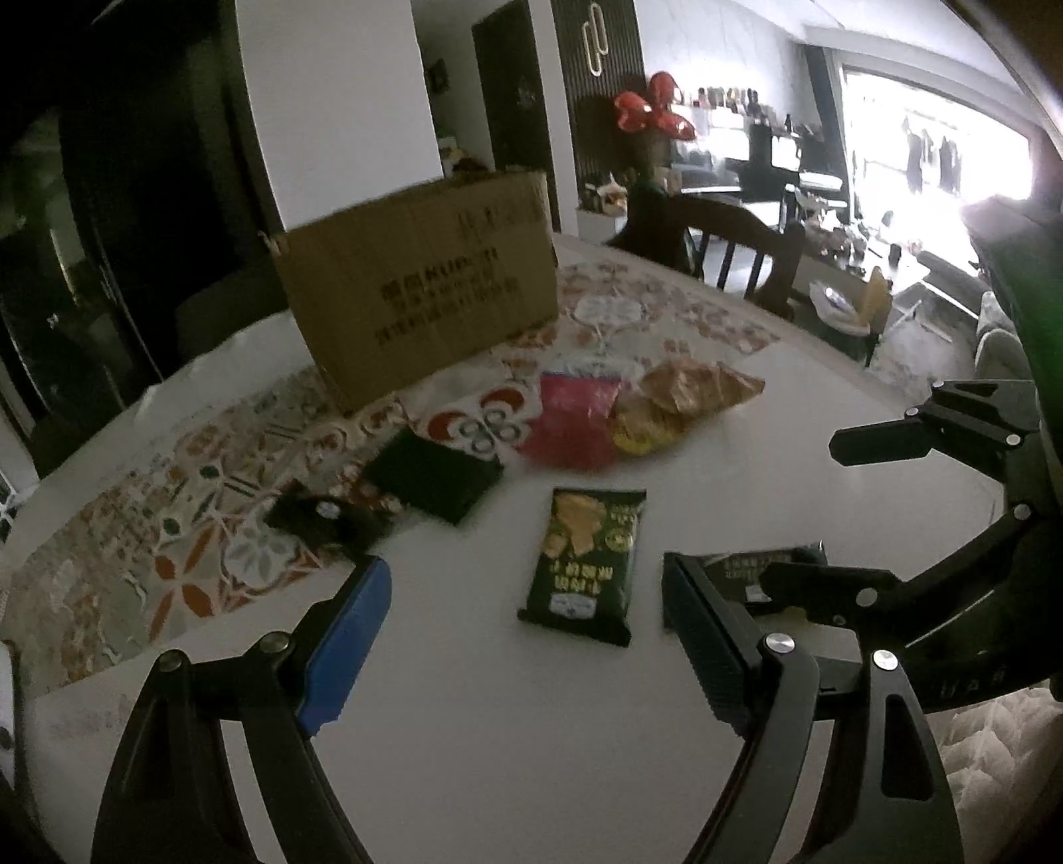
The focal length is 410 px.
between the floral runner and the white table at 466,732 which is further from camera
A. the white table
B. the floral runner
B
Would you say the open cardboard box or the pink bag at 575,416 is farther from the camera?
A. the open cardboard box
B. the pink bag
A
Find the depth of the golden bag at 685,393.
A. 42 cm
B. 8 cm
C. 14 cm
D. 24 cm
D
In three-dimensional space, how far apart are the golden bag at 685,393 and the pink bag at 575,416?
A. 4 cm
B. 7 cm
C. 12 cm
B
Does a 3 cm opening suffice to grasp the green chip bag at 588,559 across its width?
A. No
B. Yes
A
